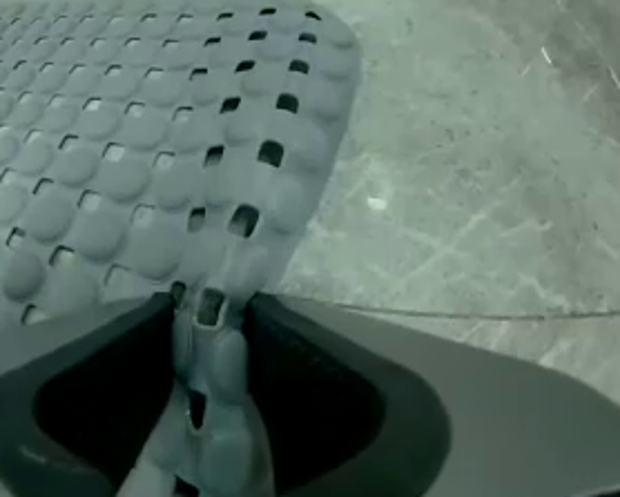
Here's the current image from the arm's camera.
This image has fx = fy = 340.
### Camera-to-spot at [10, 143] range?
4.7 inches

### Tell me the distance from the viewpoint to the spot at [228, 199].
5.0 inches

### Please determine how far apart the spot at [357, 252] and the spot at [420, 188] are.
1.6 inches

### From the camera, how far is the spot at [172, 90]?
5.3 inches

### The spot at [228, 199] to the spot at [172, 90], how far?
2.5 inches

